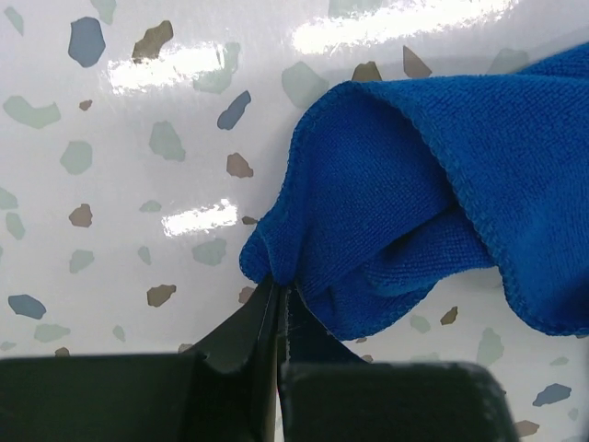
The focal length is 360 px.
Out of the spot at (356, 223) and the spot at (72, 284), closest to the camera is the spot at (356, 223).
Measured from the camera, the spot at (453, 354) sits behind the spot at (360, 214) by 4 centimetres.
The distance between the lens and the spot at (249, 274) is 14 centimetres.
